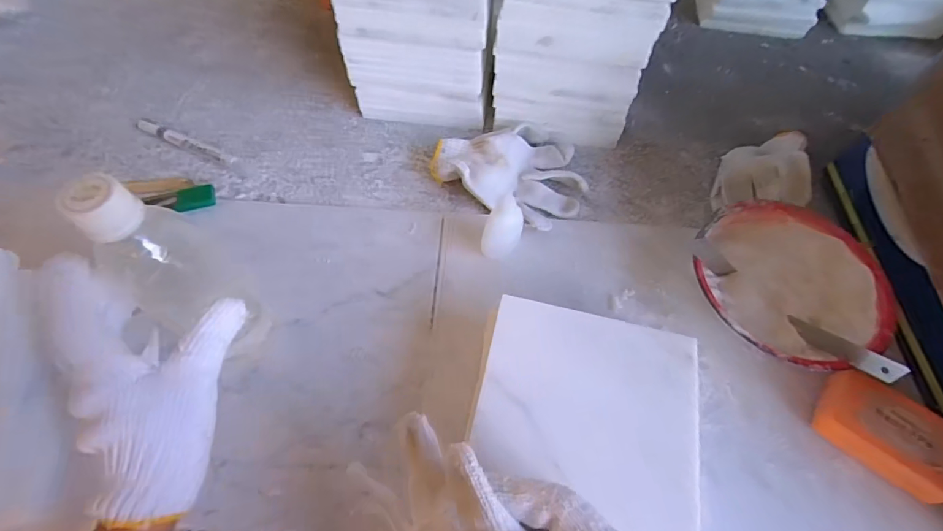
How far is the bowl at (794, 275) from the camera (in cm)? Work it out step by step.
Opposite edges: (712, 221), (885, 351)
Physical size across the view ≈ 19.8 cm
Size in pixels = √((885 - 712)² + (351 - 221)²) = 216 px
Focal length ≈ 460 px
Depth = focal length · physical size / size in pixels = 460 · 19.8 / 216 = 42.2 cm
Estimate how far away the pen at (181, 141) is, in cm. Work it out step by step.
Opposite edges: (136, 121), (236, 165)
Physical size across the view ≈ 12.6 cm
Size in pixels = √((236 - 136)² + (165 - 121)²) = 109 px
Depth = focal length · physical size / size in pixels = 460 · 12.6 / 109 = 53.2 cm
